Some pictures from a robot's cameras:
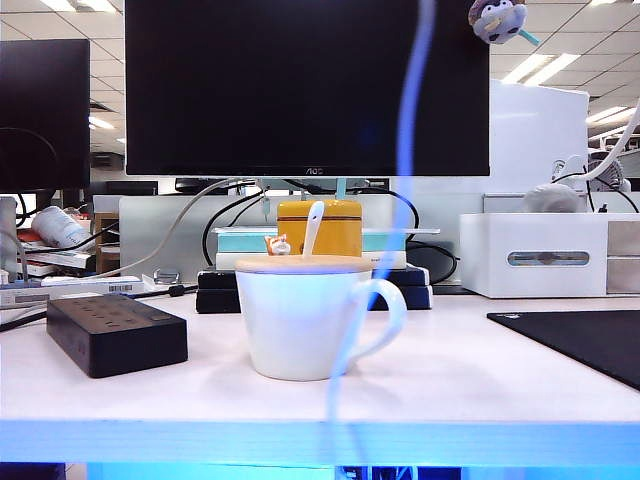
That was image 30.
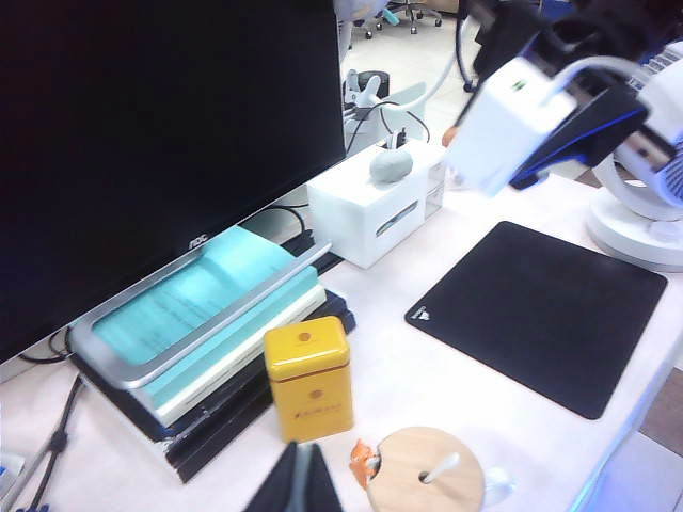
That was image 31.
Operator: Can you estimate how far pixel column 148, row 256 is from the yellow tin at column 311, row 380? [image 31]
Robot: Roughly 213 millimeters in a straight line.
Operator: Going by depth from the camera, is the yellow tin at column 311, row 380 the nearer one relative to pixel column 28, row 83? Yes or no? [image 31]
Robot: no
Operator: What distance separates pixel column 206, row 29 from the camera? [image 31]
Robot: It's about 462 millimeters away.
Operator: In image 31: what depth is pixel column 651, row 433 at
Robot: It's about 1341 millimeters away.
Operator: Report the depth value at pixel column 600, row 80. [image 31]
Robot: Estimated at 309 millimeters.
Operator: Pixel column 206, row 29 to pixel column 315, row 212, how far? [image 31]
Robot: Close to 375 millimeters.
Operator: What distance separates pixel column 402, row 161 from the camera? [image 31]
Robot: It's about 759 millimeters away.
